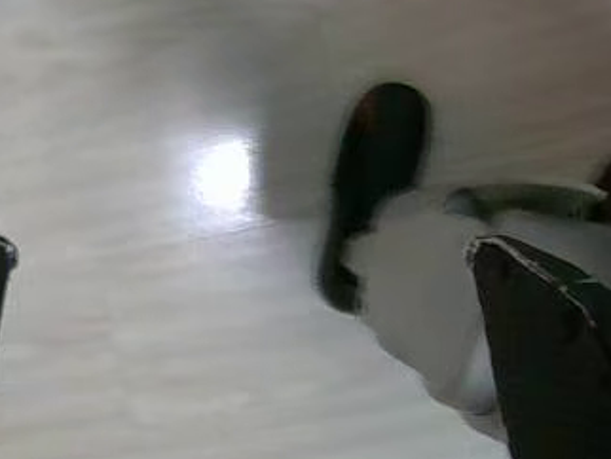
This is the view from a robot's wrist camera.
Operator: what is distance of pixel (x=205, y=355) to the camera
Robot: 26.5 inches
Operator: what is distance of pixel (x=279, y=408) to the camera
Robot: 27.1 inches
Operator: what is distance of pixel (x=300, y=167) to the camera
Robot: 25.2 inches
Operator: what is distance of pixel (x=308, y=141) to the camera
Robot: 25.0 inches
Operator: what is distance of pixel (x=40, y=105) to the camera
Robot: 24.0 inches
Operator: what is distance of pixel (x=101, y=27) to the camera
Robot: 23.2 inches
Operator: What's the camera depth reading for pixel (x=572, y=385)?
Robot: 3.5 inches
Operator: How far is pixel (x=300, y=167) to pixel (x=308, y=141)?
Robot: 0.9 inches
